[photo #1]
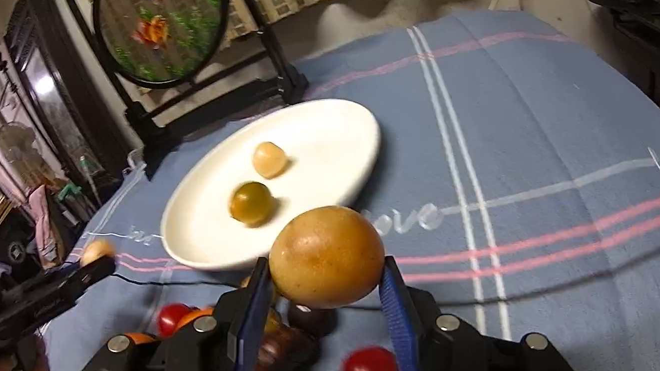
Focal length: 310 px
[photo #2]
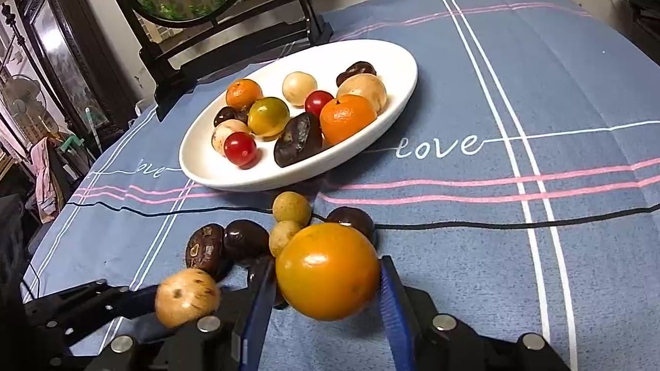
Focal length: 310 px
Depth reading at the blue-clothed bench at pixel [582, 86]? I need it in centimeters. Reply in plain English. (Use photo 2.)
About 18.7 centimeters.
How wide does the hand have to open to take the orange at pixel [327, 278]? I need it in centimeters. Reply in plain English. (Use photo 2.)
Approximately 3.7 centimeters.
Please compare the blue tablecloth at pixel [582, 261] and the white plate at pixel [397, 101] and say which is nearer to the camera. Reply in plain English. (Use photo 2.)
The blue tablecloth is closer.
